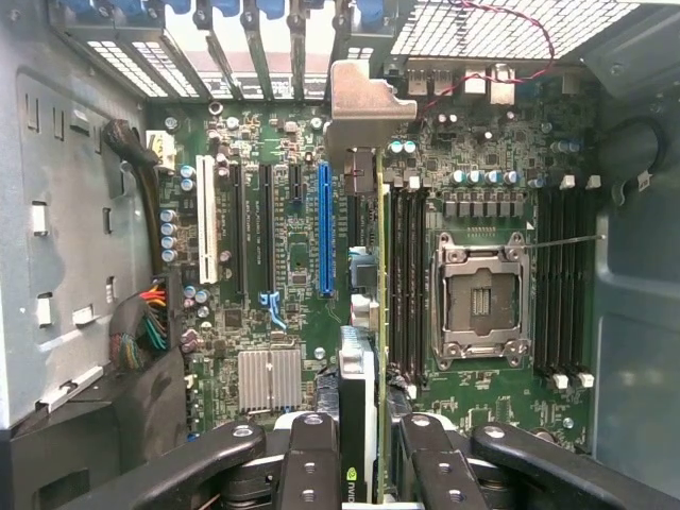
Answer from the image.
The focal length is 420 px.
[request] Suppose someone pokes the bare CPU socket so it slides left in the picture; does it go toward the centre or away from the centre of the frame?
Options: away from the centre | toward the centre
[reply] toward the centre
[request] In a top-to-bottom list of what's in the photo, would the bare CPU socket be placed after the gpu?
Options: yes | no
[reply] no
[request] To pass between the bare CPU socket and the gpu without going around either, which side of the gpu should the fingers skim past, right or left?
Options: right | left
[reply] right
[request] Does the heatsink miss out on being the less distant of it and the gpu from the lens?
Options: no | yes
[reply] yes
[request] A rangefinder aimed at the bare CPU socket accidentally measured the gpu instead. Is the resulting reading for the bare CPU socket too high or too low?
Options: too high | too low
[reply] too low
